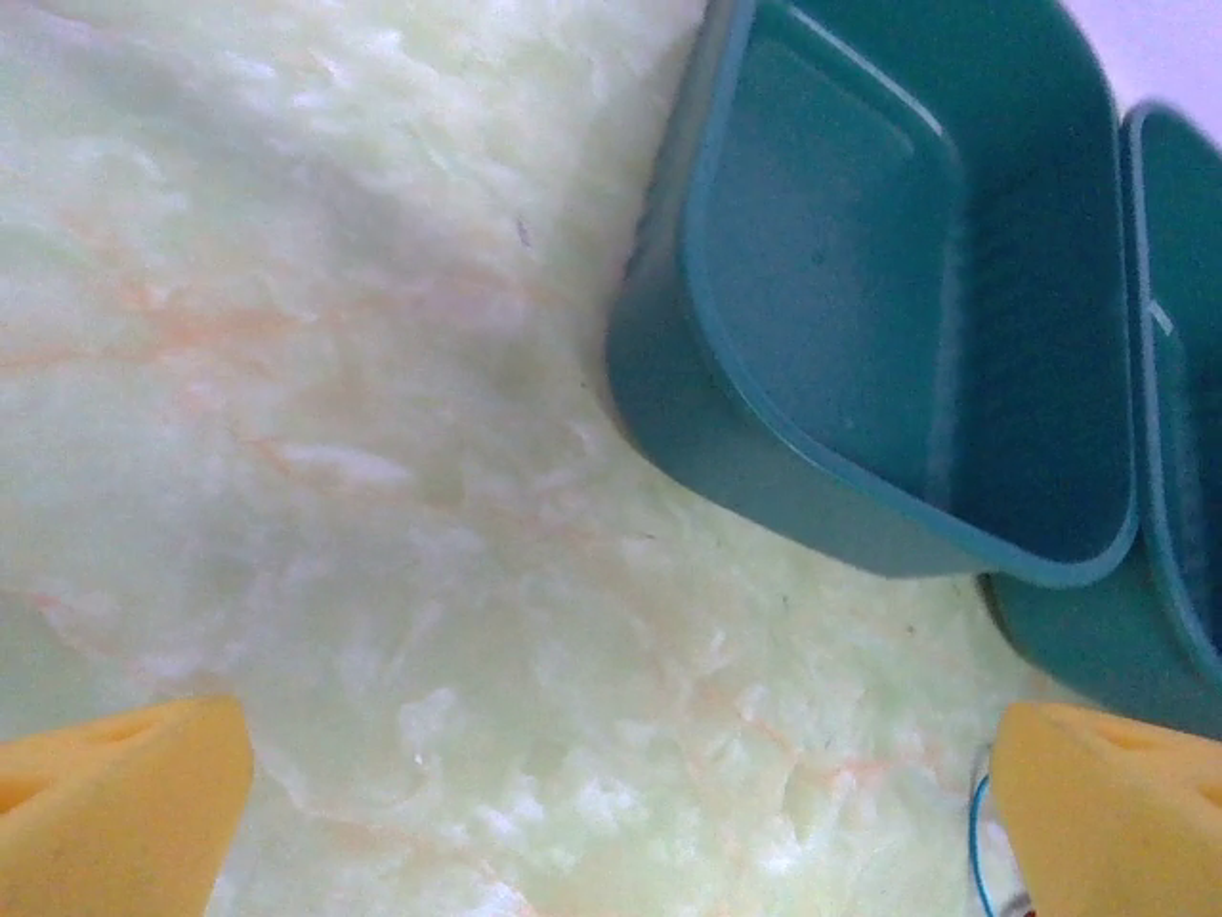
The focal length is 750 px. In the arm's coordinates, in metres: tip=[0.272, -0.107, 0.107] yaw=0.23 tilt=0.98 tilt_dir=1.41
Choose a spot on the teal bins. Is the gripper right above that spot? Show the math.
Teal bins: pixel (898, 287)
Spot straight below the gripper: (420, 712)
Gap right in the image ≈ 0.167 m
Gap up in the image ≈ 0.161 m
Image right, in the arm's axes = (cos(yaw), sin(yaw)) = (cos(0.23), sin(0.23)) = (0.974, 0.228)
Image up, in the arm's axes = (-sin(yaw), cos(yaw)) = (-0.228, 0.974)
Move = gap right × image right + gap up × image up = 0.167 × (0.974, 0.228) + 0.161 × (-0.228, 0.974) = (0.126, 0.195) m
New position = tip + move = (0.272, -0.107) + (0.126, 0.195) = (0.398, 0.088) m
Length of the move = √(0.126² + 0.195²) = 0.232 m
Lined up (within 0.02 m)? 0.232 ≥ 0.02, so no
